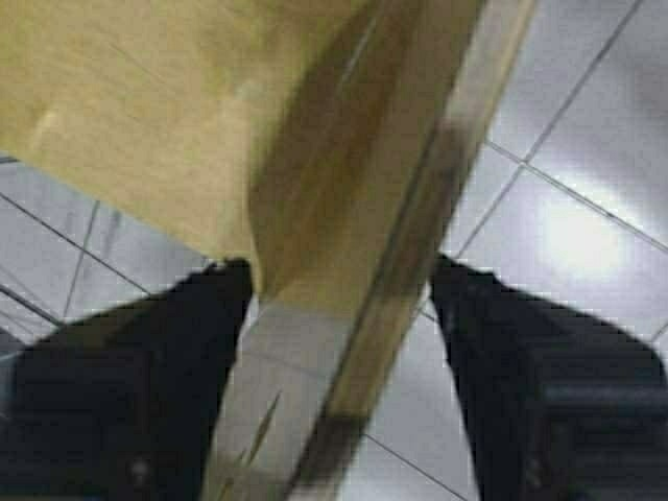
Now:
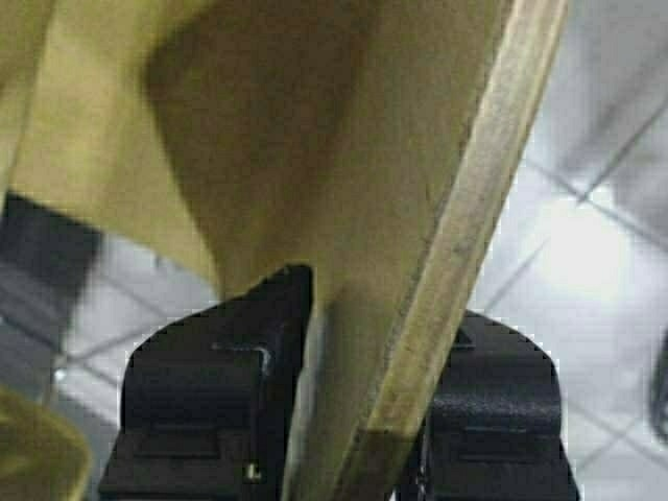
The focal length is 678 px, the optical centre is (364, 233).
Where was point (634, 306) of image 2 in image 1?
[536, 222]
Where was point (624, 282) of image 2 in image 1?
[523, 196]
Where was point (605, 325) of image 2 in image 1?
[511, 244]
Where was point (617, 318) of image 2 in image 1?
[521, 236]
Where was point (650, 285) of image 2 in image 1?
[549, 198]
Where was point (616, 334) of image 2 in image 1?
[523, 254]
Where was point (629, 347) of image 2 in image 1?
[538, 267]
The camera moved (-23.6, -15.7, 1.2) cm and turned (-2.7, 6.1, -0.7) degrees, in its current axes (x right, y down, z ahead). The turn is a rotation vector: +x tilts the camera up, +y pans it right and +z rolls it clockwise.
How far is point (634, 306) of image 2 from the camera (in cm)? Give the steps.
Same point in image 1: (536, 222)
Lens distortion: small
Corrected for the turn = (536, 222) rotated by (2.7, -6.1, 0.7) degrees = (461, 192)
Disparity in x = 461 - 634 = -173 px
Pixels from centre = 461 - 364 = 97 px
Depth = (focal length × move right - pixels from centre × move ahead) / disparity = (678 × (-23.6) - 97 × 1.2) / (-173) = (-16000.8 - 116.4) / (-173) = -16117.2 / (-173) = 93.2 cm
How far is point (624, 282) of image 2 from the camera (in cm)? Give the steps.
Same point in image 1: (523, 196)
Lens distortion: small
Corrected for the turn = (523, 196) rotated by (2.7, -6.1, 0.7) degrees = (449, 166)
Disparity in x = 449 - 624 = -175 px
Pixels from centre = 449 - 364 = 85 px
Depth = (focal length × move right - pixels from centre × move ahead) / disparity = (678 × (-23.6) - 85 × 1.2) / (-175) = (-16000.8 - 102) / (-175) = -16102.8 / (-175) = 92.0 cm
